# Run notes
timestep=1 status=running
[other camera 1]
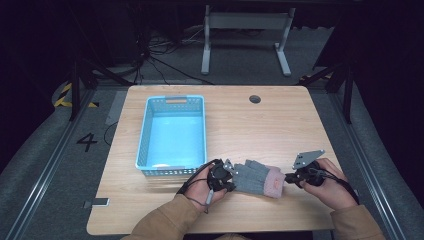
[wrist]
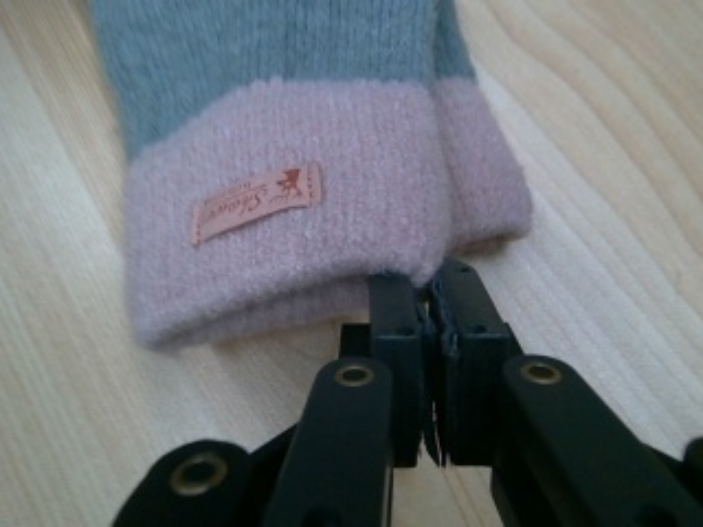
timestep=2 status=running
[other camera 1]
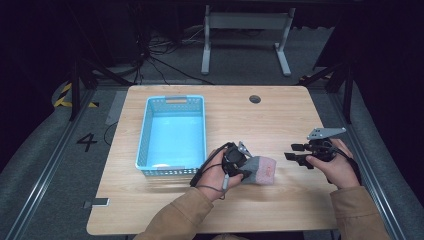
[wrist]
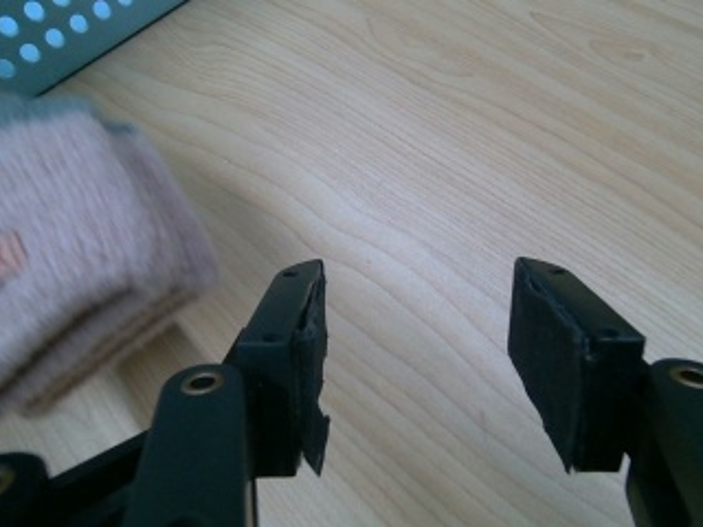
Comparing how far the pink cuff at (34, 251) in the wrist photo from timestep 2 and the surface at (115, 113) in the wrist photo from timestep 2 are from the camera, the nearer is the pink cuff at (34, 251) in the wrist photo from timestep 2.
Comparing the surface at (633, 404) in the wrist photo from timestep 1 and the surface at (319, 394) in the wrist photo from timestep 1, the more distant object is the surface at (633, 404) in the wrist photo from timestep 1.
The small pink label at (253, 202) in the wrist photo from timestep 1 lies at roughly 116 mm from the camera.
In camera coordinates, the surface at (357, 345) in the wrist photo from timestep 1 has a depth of 89 mm.
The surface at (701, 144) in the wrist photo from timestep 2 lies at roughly 208 mm from the camera.
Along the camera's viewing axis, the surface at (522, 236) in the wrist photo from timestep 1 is 143 mm out.
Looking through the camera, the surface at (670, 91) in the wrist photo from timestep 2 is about 225 mm away.
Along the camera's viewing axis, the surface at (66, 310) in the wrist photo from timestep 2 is 126 mm out.
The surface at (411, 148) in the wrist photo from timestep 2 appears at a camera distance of 229 mm.
